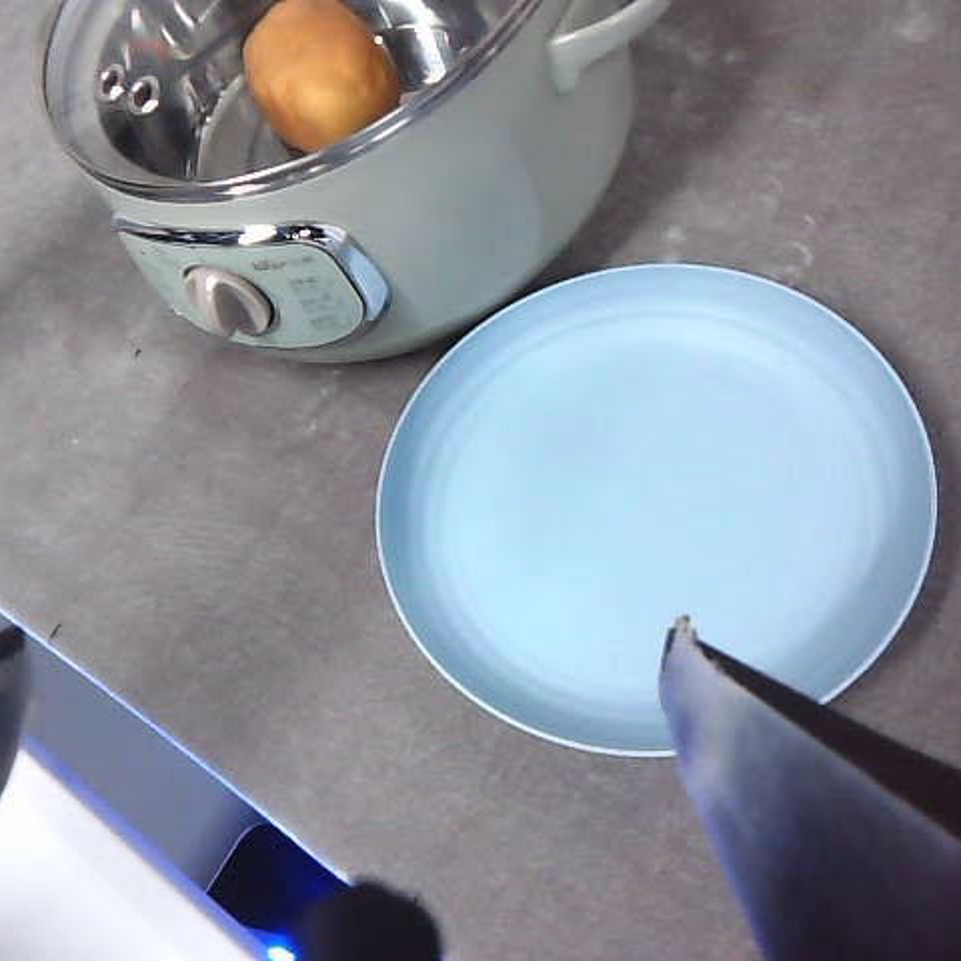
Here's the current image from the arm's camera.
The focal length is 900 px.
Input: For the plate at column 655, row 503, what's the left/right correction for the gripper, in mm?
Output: right by 121
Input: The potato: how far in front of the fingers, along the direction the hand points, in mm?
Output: 310
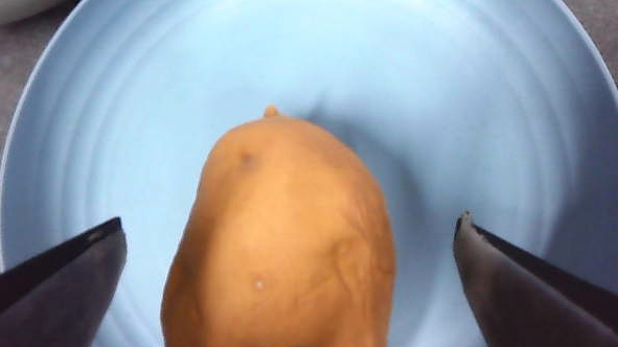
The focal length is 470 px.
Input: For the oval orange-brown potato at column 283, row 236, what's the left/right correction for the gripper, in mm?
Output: left by 2
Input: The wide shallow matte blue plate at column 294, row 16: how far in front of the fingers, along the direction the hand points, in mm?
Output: 73
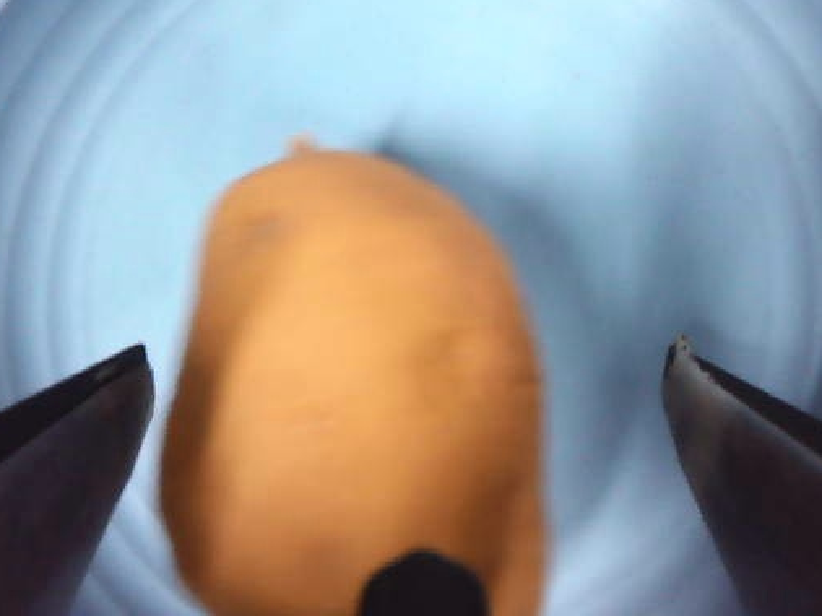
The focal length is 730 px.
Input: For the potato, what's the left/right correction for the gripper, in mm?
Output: left by 7
